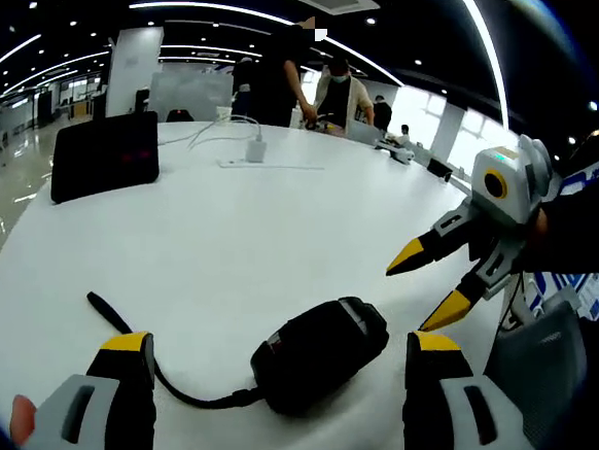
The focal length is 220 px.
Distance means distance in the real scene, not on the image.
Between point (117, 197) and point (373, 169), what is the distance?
2.756 feet

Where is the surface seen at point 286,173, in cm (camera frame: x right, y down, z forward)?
(-3.0, -12.3, 50.9)

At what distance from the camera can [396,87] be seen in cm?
471.4

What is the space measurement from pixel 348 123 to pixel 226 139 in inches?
42.25

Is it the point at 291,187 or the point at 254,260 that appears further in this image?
the point at 291,187

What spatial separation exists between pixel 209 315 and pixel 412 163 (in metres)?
1.813

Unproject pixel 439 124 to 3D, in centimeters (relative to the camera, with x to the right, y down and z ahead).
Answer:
(341.5, -246.7, 406.3)

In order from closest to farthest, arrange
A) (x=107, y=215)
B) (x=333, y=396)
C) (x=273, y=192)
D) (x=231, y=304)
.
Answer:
(x=333, y=396) < (x=231, y=304) < (x=107, y=215) < (x=273, y=192)

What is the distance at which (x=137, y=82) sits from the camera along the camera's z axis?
2743 millimetres

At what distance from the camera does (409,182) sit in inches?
33.59

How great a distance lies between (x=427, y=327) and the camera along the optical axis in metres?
0.153

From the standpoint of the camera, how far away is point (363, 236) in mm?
358

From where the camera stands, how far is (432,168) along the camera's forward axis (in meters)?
1.618

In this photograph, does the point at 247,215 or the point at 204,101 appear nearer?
the point at 247,215

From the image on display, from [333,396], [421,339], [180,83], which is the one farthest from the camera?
[180,83]

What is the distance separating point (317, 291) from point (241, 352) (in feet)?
0.357

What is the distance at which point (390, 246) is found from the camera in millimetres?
355

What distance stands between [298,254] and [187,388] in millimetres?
201

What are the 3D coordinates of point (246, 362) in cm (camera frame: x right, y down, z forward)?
(-4.1, 11.0, 14.5)

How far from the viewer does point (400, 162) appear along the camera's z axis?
130.2cm

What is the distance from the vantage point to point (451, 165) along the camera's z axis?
12.925ft

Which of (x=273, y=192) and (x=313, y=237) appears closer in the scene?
(x=313, y=237)

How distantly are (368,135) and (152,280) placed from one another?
5.556 feet
